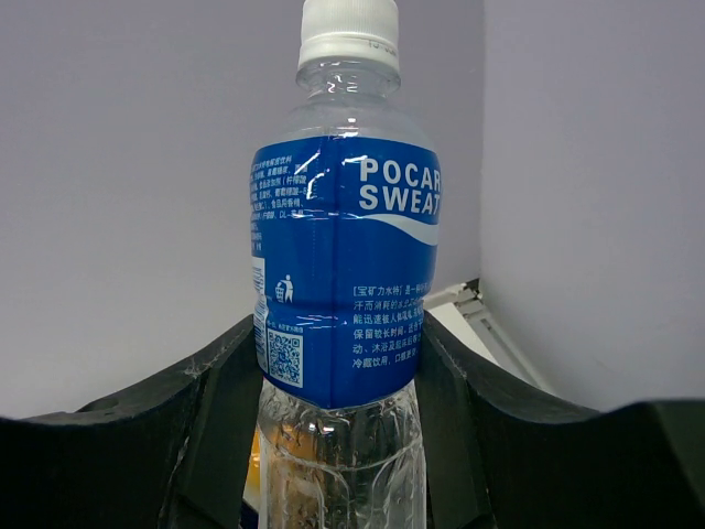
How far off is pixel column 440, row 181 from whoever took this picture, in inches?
5.1 inches
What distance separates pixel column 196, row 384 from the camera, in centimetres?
8.8 centimetres
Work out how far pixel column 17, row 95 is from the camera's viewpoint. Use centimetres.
39.1 centimetres
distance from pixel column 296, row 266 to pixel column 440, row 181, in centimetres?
5.1 centimetres
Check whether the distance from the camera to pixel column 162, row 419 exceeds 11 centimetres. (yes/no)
No
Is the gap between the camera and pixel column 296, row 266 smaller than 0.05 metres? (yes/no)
No
